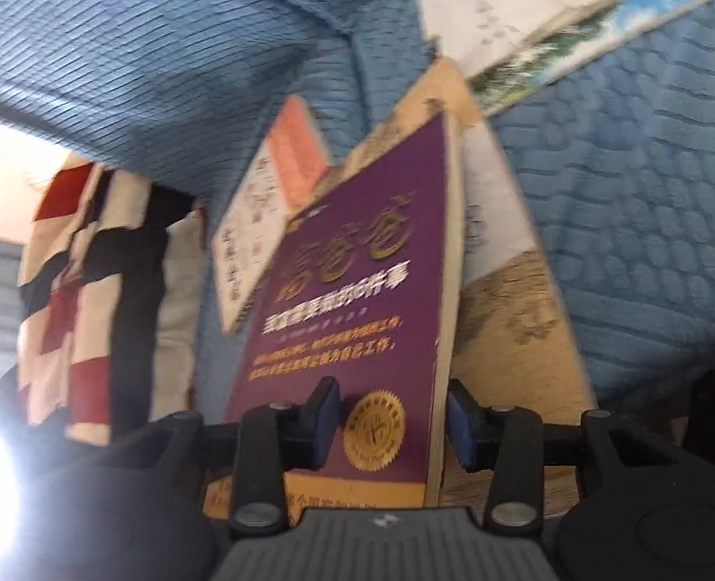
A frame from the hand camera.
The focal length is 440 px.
- In three-dimensional space, how far apart are the surface at (150, 240) and the surface at (479, 368)?
- Roughly 20.6 inches
- In three-dimensional space, how far apart are the surface at (118, 49) and the surface at (115, 235)?
- Roughly 10.4 inches
- In three-dimensional space, how far apart are the surface at (370, 39) and the surface at (707, 301)?
- Roughly 12.7 inches
- the depth at the surface at (150, 240)?
- Roughly 22.0 inches
- What's the depth to the surface at (115, 235)?
- Roughly 21.5 inches
- The surface at (370, 39): less than 20 inches from camera? Answer yes or no.
- Yes
